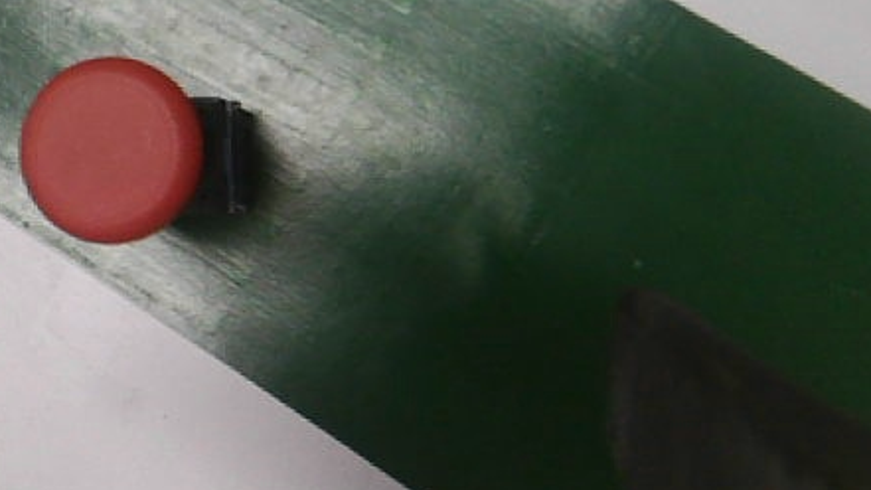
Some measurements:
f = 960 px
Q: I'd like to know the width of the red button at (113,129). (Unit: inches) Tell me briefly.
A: Around 1.3 inches, I'd say.
